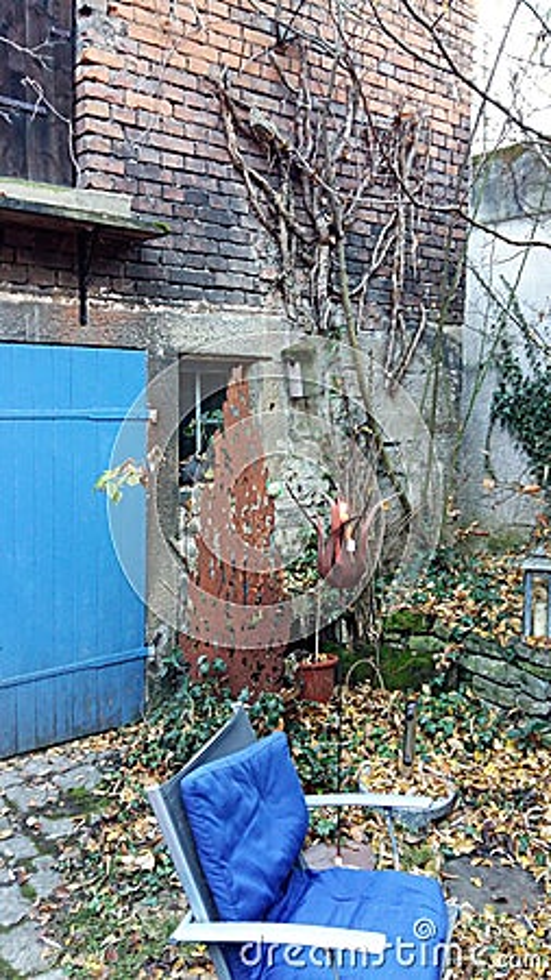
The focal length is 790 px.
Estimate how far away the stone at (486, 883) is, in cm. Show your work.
Opposite edges: (444, 879), (542, 895)
Actual size ≈ 37.9 cm
Apparent size = sqrt((542 - 444)^2 + (895 - 879)^2) = 99 px
Depth = focal length * actual size / apparent size = 790 * 37.9 / 99 = 302.4 cm
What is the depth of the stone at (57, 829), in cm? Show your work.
Opposite edges: (40, 828), (74, 828)
Actual size ≈ 14.7 cm
Apparent size = 74 - 40 = 34 px
Depth = focal length * actual size / apparent size = 790 * 14.7 / 34 = 341.6 cm
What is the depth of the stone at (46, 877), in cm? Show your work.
Opposite edges: (44, 855), (44, 898)
Actual size ≈ 16.3 cm
Apparent size = 898 - 855 = 43 px
Depth = focal length * actual size / apparent size = 790 * 16.3 / 43 = 299.5 cm
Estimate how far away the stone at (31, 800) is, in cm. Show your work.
Opposite edges: (5, 797), (57, 795)
Actual size ≈ 24.1 cm
Apparent size = sqrt((57 - 5)^2 + (797 - 795)^2) = 52 px
Depth = focal length * actual size / apparent size = 790 * 24.1 / 52 = 366.1 cm
